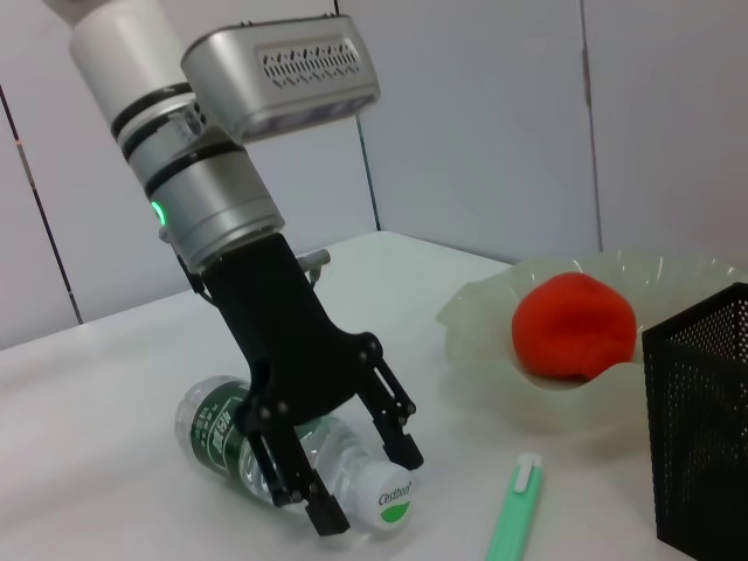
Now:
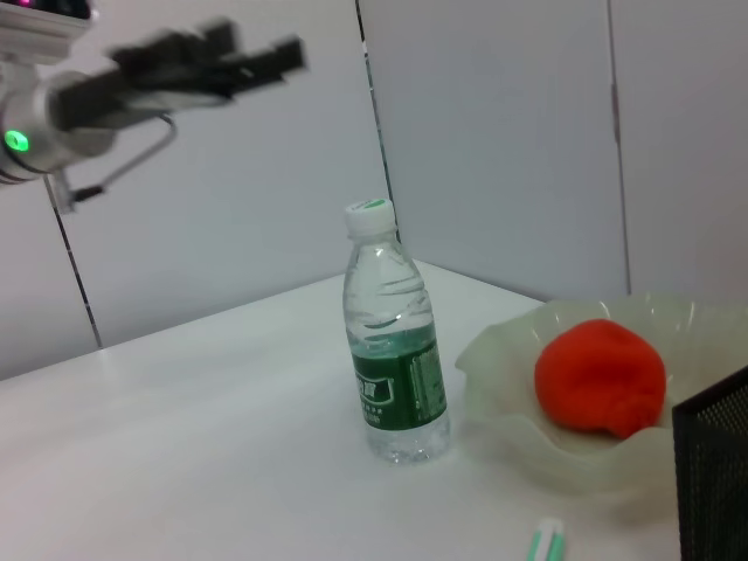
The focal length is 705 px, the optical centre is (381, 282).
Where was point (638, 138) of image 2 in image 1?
[608, 101]
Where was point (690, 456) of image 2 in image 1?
[659, 375]
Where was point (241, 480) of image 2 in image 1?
hidden
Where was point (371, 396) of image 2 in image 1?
hidden
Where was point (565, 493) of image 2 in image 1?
[542, 433]
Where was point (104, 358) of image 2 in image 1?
[85, 330]
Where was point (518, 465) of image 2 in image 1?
[497, 411]
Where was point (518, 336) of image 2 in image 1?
[495, 292]
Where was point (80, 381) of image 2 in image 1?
[61, 352]
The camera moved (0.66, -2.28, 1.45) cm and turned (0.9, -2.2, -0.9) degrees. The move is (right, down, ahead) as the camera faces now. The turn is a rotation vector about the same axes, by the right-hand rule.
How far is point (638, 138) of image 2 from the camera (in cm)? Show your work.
Match in image 1: (608, 101)
Lens distortion: small
Without the rotation = (608, 101) rotated by (-0.9, 2.2, 0.9) degrees = (640, 114)
Shift in y = 114 - 138 = -24 px
Pixels from centre = 114 - 282 = -168 px
Depth = (focal length * move down - pixels from centre * move ahead) / shift = (705 * (-2.28) - (-168) * 1.45) / (-24) = (-1607.4 - (-243.6)) / (-24) = -1363.8 / (-24) = 56.8 cm
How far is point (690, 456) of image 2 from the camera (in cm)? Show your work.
Match in image 1: (659, 375)
Lens distortion: small
Without the rotation = (659, 375) rotated by (-0.9, 2.2, 0.9) degrees = (690, 393)
Shift in y = 393 - 456 = -63 px
Pixels from centre = 393 - 282 = 111 px
Depth = (focal length * move down - pixels from centre * move ahead) / shift = (705 * (-2.28) - 111 * 1.45) / (-63) = (-1607.4 - 160.95) / (-63) = -1768.35 / (-63) = 28.1 cm
